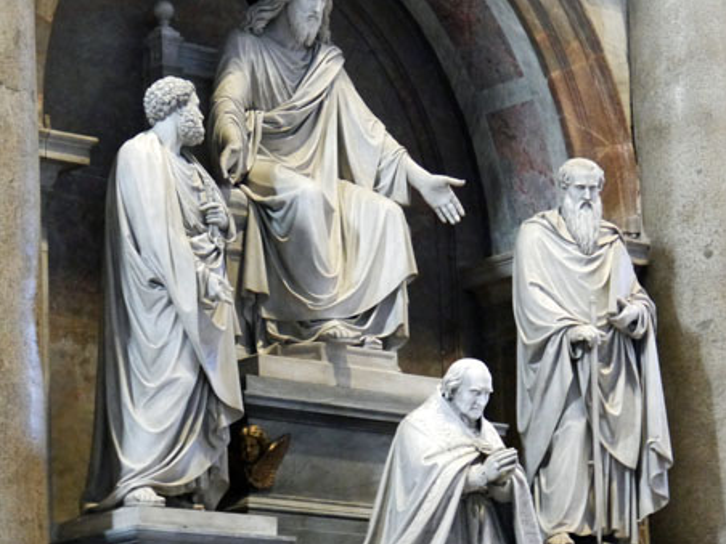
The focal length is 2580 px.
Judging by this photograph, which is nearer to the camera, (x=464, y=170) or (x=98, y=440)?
(x=98, y=440)

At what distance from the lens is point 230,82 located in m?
14.1

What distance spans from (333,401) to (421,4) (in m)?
3.30

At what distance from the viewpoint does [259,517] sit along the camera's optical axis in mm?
12411

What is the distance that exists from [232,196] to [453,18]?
103 inches

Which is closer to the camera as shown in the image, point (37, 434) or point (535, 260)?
point (37, 434)

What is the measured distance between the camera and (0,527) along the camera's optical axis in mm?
11353

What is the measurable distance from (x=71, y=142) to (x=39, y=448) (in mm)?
2002

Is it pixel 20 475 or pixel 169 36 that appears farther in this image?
pixel 169 36

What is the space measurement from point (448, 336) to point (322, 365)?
204 centimetres

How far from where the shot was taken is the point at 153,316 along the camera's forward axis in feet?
41.0

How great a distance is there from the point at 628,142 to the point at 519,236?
1.36 metres

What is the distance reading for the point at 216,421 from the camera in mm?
12558

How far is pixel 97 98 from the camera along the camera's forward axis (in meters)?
14.4

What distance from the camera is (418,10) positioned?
1588cm

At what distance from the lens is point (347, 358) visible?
1383cm

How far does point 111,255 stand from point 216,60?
7.86 ft

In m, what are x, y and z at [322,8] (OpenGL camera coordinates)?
(-0.23, 1.46, -14.36)

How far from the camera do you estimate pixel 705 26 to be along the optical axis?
1540cm

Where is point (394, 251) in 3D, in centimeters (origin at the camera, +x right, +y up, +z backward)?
(17, 11, -1405)

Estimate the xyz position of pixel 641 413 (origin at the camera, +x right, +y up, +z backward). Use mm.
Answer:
(1534, -779, -14278)
